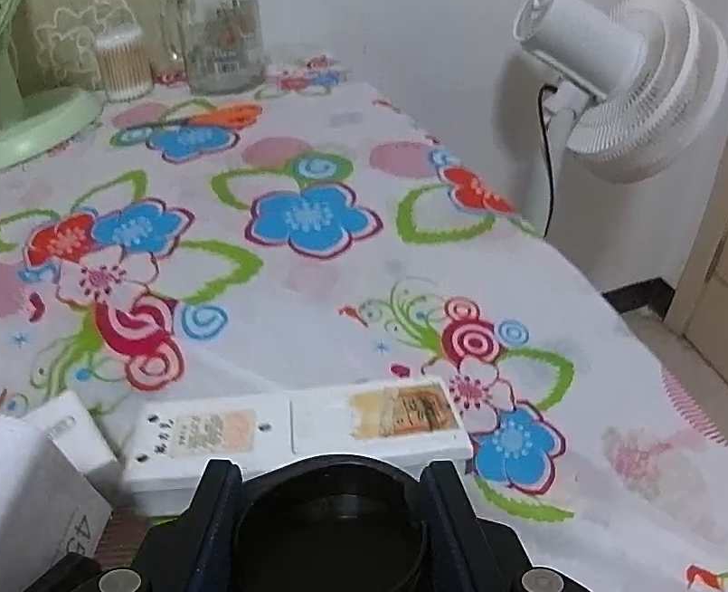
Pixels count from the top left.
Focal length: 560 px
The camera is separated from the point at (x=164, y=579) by 7.5 cm.
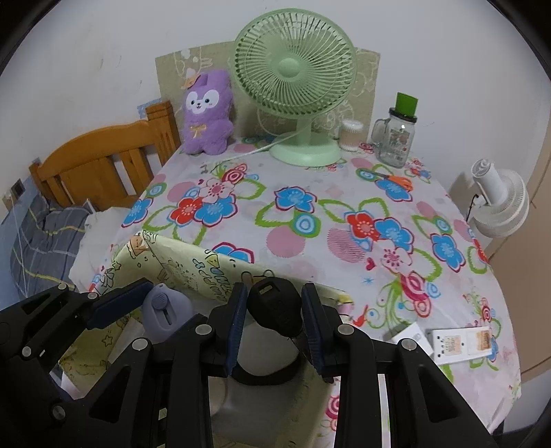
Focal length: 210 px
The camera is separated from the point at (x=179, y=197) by 37.1 cm.
